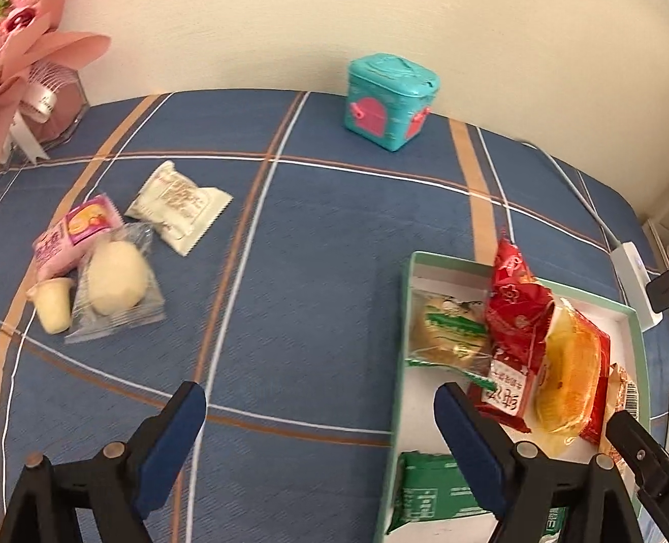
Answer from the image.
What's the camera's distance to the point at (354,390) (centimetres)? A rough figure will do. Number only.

20

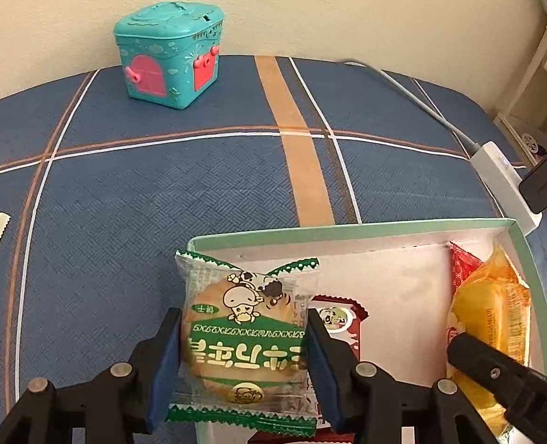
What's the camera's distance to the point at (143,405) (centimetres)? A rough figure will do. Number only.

6

